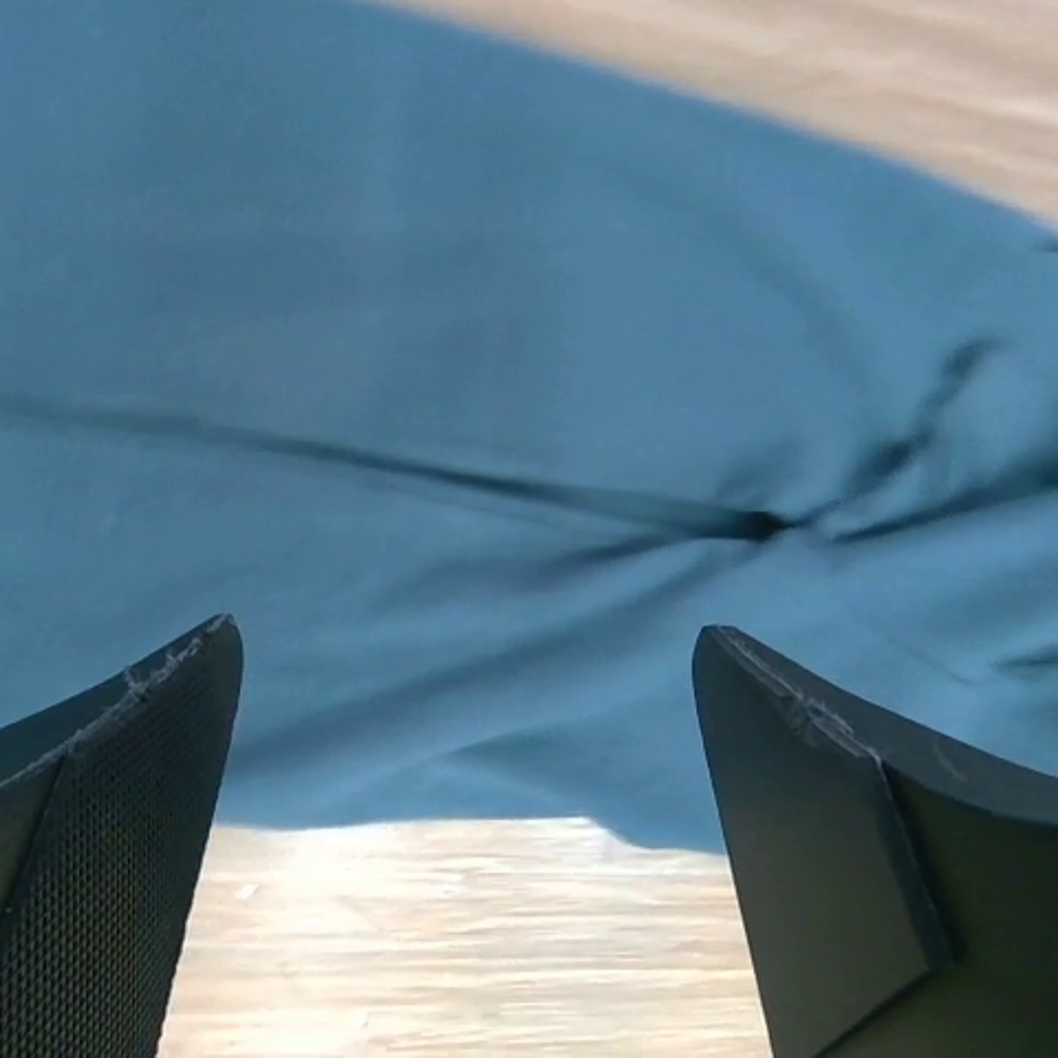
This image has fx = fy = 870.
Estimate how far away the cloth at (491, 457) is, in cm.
26.0
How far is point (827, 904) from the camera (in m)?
0.096
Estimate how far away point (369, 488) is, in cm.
25.4
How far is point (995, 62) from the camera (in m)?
0.275
